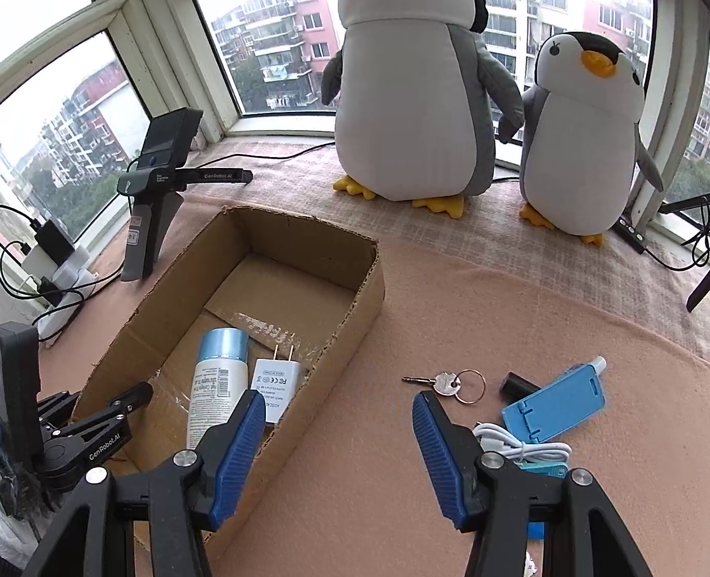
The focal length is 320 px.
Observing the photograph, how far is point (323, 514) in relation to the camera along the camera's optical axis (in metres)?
0.159

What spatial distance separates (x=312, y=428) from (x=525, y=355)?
158mm

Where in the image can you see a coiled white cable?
(517,446)

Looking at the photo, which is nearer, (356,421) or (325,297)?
(356,421)

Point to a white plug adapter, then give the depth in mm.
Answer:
(277, 381), 197 mm

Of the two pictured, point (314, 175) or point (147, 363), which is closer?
point (147, 363)

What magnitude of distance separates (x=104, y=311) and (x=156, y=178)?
17.8 centimetres

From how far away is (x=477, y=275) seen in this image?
0.254 meters

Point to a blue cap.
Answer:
(223, 345)

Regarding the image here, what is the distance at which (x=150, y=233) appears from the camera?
0.303 meters

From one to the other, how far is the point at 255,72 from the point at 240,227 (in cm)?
37.7

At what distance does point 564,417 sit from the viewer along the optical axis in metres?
0.161

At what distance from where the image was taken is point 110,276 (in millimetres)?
338

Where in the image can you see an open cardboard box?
[367, 311]

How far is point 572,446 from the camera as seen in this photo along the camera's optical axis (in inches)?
6.08

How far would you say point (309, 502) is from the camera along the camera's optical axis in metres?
0.165

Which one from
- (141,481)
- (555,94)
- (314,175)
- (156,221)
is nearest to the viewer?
(141,481)

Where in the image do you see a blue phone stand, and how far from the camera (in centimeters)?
(554, 405), 16.7 centimeters

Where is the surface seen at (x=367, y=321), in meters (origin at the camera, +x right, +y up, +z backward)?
(0.009, -0.023, -0.221)

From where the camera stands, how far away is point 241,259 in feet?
0.947

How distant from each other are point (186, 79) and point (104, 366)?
1.597 ft

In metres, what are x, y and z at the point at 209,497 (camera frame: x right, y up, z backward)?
(-0.033, -0.049, -0.057)

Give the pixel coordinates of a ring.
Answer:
(445, 383)
